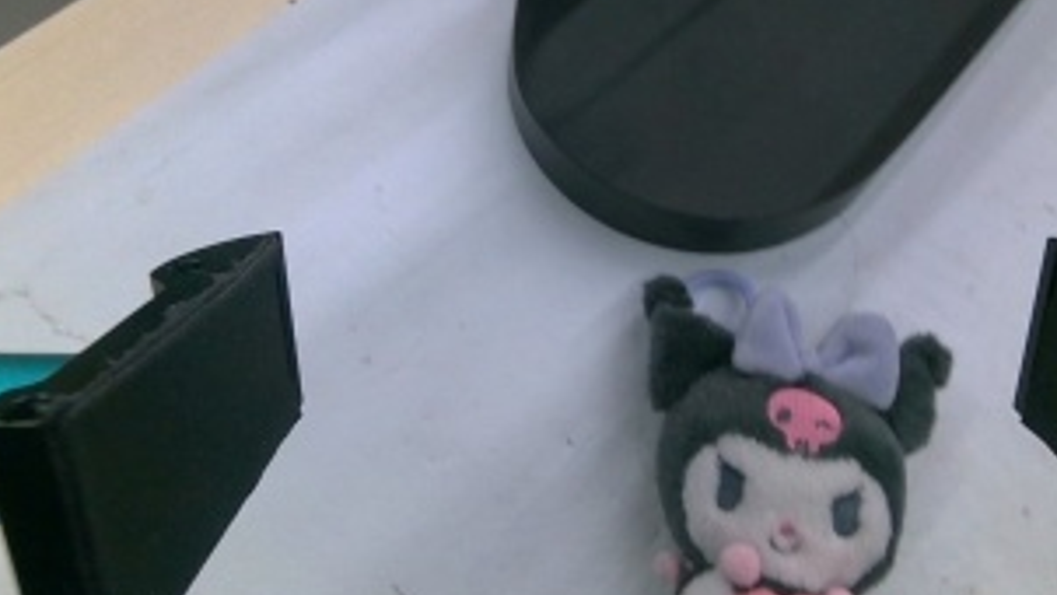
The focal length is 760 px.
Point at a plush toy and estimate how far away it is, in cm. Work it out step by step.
Pixel: (799, 421)
Edge pixels: (659, 458), (904, 458)
Size in pixels = 904 − 659 = 245 px
Physical size ≈ 6.3 cm
Distance = focal length × physical size ÷ size in pixels = 760 × 6.3 ÷ 245 = 19.5 cm
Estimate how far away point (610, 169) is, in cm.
27.9
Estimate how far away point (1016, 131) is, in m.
0.298
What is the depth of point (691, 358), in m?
0.221
